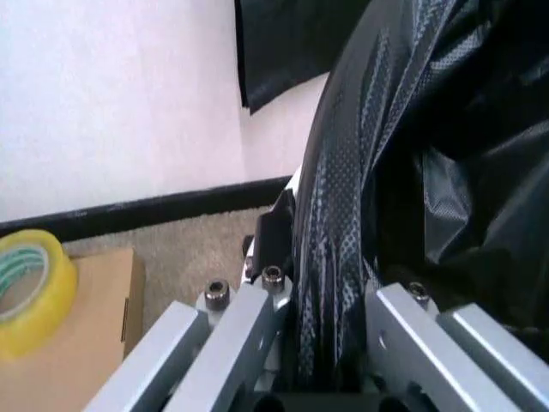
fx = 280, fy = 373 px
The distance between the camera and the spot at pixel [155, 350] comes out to 6.8 cm.
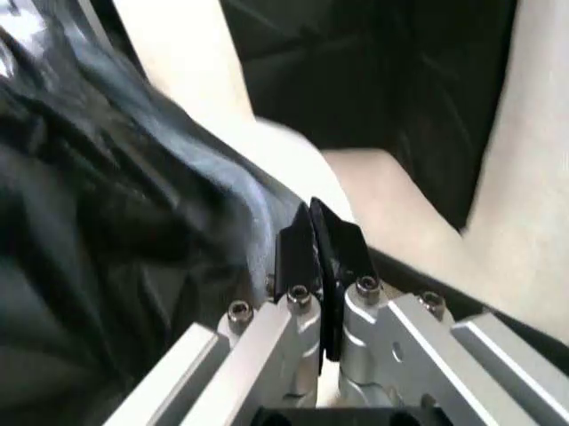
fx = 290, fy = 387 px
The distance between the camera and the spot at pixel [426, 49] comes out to 24.3 cm.
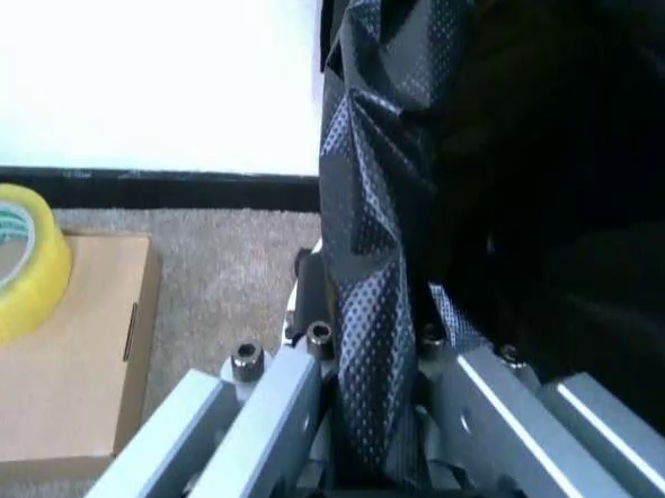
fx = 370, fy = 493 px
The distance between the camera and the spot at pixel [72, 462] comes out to 31.5 cm.
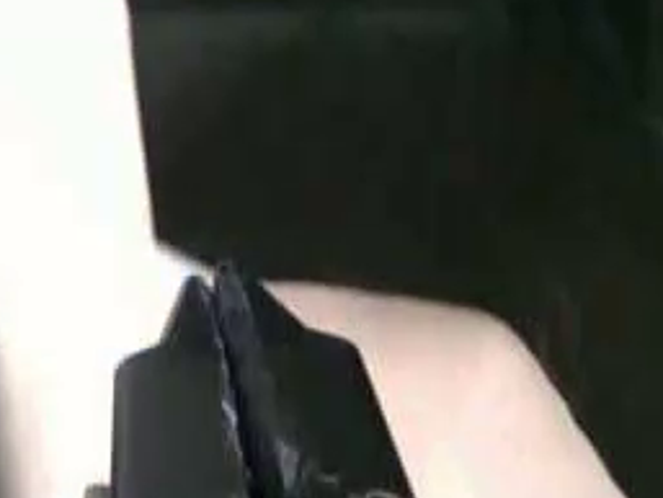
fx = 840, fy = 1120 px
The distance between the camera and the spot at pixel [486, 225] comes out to 39.4 cm.
